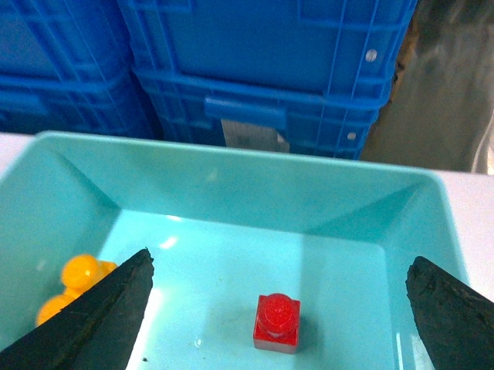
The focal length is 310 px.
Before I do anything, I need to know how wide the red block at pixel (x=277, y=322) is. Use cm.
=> 3.1 cm
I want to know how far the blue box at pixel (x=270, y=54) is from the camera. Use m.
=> 0.337 m
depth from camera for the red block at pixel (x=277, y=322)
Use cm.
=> 20.9 cm
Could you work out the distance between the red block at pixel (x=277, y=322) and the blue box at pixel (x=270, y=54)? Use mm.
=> 272 mm
